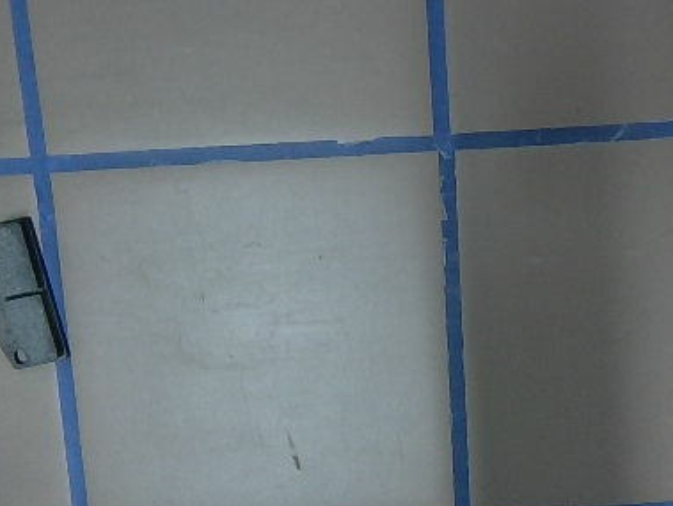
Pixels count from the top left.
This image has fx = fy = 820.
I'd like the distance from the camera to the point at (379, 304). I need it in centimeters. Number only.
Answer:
50.3
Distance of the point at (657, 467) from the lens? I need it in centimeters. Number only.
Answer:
50.6
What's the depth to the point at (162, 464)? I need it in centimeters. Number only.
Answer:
53.2
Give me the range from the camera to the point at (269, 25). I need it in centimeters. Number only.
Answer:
48.0
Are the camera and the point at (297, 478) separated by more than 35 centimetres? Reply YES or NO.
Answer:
YES
